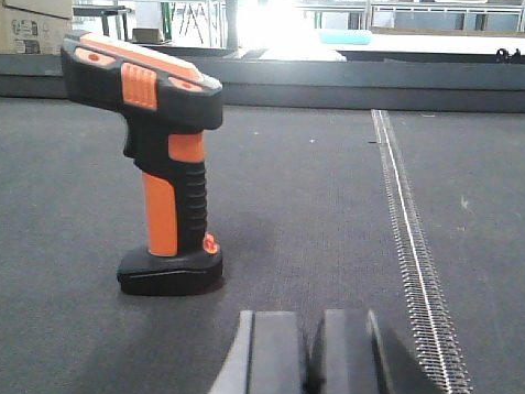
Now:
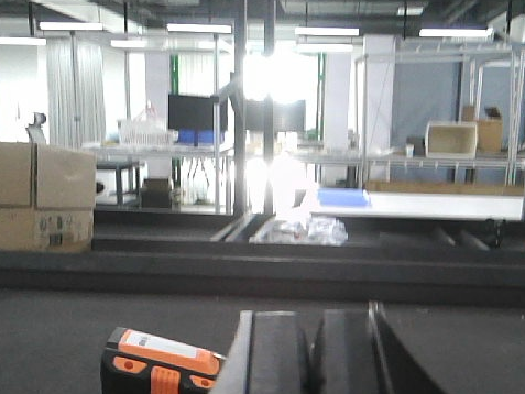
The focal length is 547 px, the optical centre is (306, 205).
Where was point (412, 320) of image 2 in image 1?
[417, 122]
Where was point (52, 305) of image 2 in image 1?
[33, 108]
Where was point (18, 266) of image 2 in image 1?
out of view
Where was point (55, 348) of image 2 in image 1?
[37, 139]
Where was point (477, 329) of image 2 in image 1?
[486, 128]
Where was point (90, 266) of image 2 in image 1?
hidden
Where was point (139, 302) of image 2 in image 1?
hidden
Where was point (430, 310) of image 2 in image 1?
[437, 115]
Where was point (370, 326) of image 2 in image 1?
on the gripper
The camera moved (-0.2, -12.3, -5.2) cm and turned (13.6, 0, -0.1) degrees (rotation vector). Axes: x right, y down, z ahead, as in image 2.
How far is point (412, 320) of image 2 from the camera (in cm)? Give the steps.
In image 1: (417, 122)
Lens distortion: small
Corrected for the turn = (417, 122) rotated by (-13.6, 0, 0.1) degrees = (416, 253)
Shift in y = 253 - 320 = -67 px
Pixels from centre = 253 - 205 = 48 px
Depth = (focal length × move down - pixels from centre × move ahead) / shift = (547 × (-12.3) - 48 × (-5.2)) / (-67) = (-6728.1 - (-249.6)) / (-67) = -6478.5 / (-67) = 96.7 cm
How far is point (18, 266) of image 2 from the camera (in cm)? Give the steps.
In image 1: out of view, so can't triangulate
Depth by eye ≈ 109.3 cm
